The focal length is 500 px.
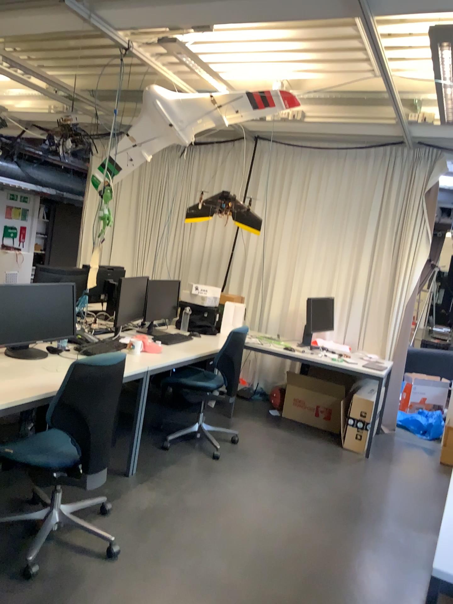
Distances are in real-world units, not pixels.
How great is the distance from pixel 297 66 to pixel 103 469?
3.56 m

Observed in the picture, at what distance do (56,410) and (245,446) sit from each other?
2.18m

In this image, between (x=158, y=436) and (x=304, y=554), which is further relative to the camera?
(x=158, y=436)

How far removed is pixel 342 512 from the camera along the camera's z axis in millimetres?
3229

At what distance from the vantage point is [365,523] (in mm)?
3119

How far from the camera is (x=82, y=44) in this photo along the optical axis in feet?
10.7

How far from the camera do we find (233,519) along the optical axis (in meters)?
2.94

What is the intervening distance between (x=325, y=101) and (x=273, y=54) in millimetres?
627

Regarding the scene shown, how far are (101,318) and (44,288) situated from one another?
1193mm

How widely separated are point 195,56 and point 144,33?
1.40 ft

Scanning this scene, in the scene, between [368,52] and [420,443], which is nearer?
[368,52]

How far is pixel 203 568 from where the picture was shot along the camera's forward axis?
2.44 metres

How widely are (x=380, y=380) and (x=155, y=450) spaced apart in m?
2.05

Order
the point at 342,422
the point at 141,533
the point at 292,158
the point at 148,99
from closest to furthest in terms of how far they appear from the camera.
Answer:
the point at 141,533
the point at 148,99
the point at 342,422
the point at 292,158

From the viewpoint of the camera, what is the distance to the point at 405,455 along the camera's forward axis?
4.52 meters

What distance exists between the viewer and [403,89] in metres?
4.19

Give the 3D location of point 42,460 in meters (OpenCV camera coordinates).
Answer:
(-0.87, 0.75, 2.36)

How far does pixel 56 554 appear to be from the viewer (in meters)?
2.36

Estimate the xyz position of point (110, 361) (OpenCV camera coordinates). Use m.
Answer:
(-0.57, 0.30, 2.48)

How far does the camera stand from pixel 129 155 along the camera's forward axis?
4.32 m

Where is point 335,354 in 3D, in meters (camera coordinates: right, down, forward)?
(0.98, 0.49, 4.60)

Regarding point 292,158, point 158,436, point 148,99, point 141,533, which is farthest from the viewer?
point 292,158

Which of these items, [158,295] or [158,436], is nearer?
[158,436]
